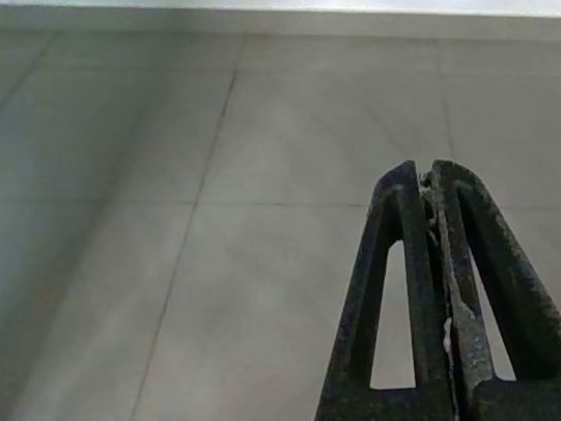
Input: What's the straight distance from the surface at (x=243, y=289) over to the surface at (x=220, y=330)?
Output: 8.9 cm
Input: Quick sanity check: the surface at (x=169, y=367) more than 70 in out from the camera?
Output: No
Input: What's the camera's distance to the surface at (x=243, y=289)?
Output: 121.5 cm
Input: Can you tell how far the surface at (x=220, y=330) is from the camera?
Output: 116.2 cm
